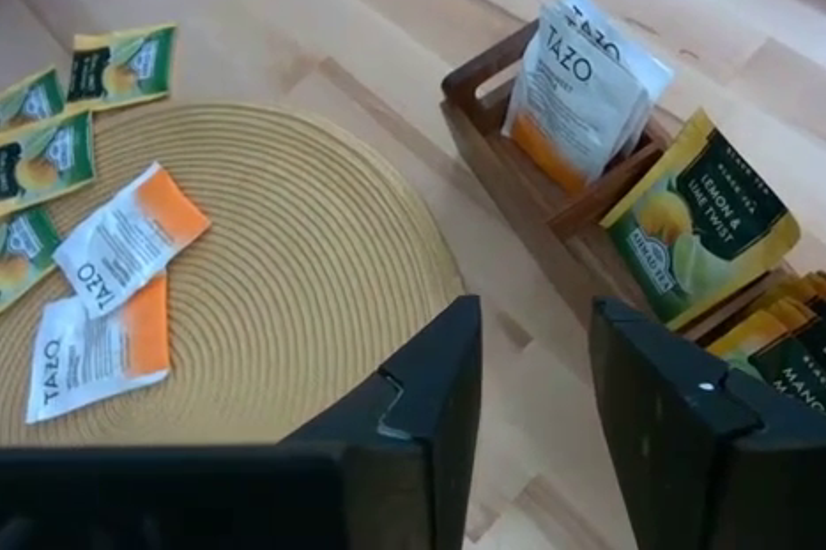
If this photo were rotated 90 degrees clockwise, would the brown wooden compartment box at <552, 220> end up nearer the top or bottom?
bottom

Would a gripper nudging the yellow tea sachet at <701, 225> straight to the image's vertical midline push it right or left?
left

